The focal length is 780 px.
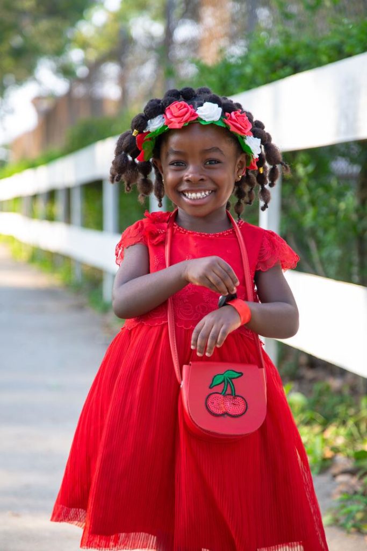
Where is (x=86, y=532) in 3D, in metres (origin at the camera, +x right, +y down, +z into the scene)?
(-0.29, 0.77, 2.35)

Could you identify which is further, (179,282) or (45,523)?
(45,523)

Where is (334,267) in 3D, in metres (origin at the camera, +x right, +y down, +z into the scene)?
(0.98, -0.05, 5.05)

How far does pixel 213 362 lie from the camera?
2256 mm

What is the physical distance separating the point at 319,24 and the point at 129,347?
3.46 meters

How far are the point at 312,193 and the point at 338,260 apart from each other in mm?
453

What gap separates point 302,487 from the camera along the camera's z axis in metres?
2.42

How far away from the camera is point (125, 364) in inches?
95.6

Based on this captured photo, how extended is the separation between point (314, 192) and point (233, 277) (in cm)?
292

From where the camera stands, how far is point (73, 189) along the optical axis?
1092 cm

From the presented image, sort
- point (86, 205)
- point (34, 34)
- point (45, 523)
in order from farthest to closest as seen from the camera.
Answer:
point (34, 34)
point (86, 205)
point (45, 523)

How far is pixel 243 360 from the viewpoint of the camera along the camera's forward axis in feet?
7.90

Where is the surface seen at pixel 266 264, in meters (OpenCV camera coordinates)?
(0.27, -0.04, 2.49)

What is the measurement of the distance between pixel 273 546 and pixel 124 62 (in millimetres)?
11731

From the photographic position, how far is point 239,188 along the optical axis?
281 cm

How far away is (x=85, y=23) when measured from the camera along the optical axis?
27047 millimetres

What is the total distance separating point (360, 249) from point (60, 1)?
19702 mm

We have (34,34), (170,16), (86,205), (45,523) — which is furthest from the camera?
(34,34)

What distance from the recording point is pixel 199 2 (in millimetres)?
7848

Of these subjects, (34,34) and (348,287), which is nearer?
(348,287)

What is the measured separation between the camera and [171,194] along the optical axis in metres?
2.47

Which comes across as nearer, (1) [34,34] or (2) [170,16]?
(2) [170,16]

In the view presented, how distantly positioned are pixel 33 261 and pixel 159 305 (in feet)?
41.9
